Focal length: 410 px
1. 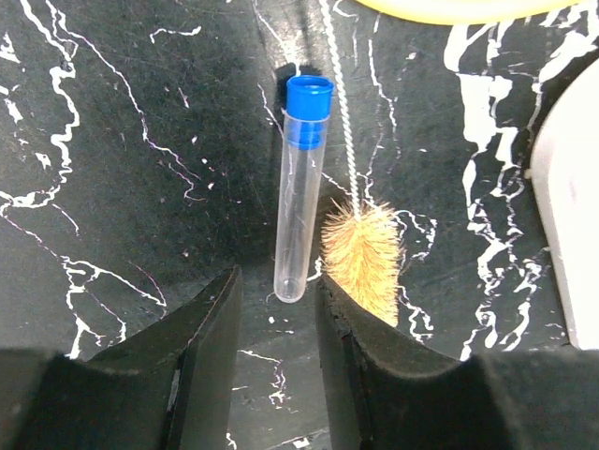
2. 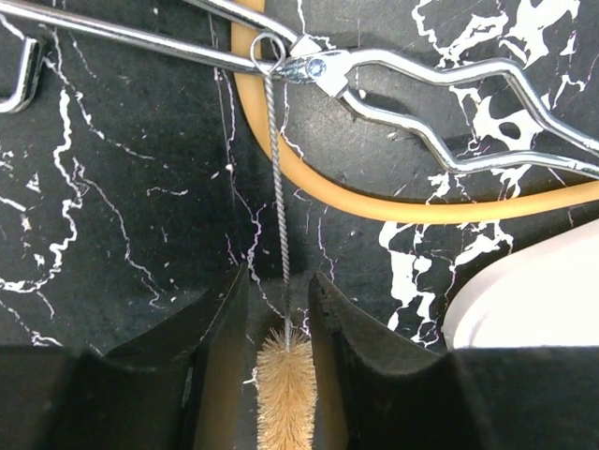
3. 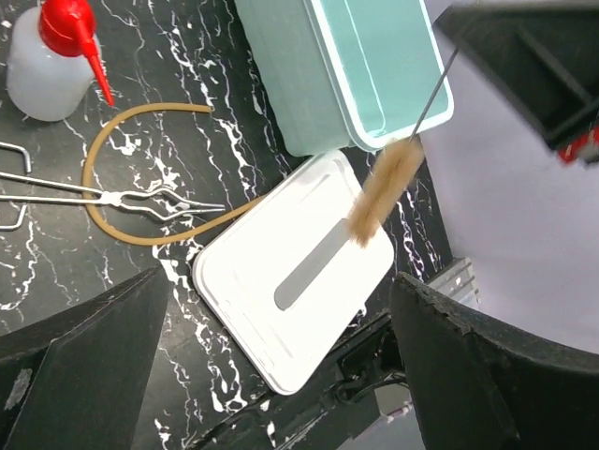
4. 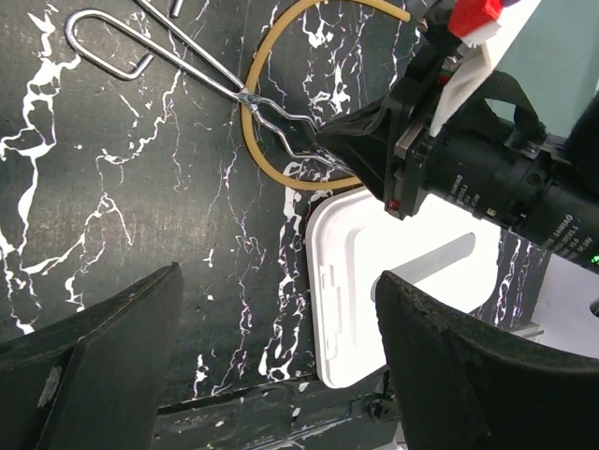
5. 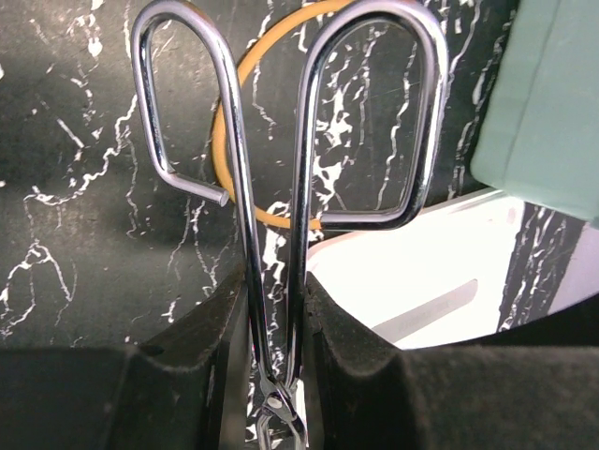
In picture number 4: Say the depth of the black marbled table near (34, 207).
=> 24.3 cm.
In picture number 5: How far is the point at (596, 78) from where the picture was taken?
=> 30.0 cm.
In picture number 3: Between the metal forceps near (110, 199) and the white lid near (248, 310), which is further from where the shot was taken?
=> The white lid.
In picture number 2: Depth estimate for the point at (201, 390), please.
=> 6.3 cm.
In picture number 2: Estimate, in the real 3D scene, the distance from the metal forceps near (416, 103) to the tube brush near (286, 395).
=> 12.4 cm.
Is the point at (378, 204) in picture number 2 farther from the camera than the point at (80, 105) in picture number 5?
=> No.
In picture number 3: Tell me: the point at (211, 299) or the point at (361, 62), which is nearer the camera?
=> The point at (211, 299).
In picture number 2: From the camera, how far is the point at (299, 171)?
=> 13.2 cm.
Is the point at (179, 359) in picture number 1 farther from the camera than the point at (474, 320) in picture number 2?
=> No.
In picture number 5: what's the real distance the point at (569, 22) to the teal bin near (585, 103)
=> 6.9 cm.
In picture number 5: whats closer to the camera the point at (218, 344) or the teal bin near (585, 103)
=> The point at (218, 344).
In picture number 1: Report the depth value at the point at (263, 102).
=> 11.9 cm.
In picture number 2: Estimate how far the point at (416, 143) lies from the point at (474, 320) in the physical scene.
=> 7.7 cm.
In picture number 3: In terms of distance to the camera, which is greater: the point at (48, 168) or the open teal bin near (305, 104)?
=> The open teal bin near (305, 104).
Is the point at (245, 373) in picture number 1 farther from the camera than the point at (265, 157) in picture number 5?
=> No.
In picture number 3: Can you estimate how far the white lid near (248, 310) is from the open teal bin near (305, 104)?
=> 24.9 cm.
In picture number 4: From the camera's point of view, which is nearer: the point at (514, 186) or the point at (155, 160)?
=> The point at (514, 186).
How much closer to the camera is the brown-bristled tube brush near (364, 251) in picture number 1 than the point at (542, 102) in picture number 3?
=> 5.3 cm.
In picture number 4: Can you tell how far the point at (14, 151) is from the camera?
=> 23.0 cm.
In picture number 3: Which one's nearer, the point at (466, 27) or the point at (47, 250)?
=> The point at (466, 27).
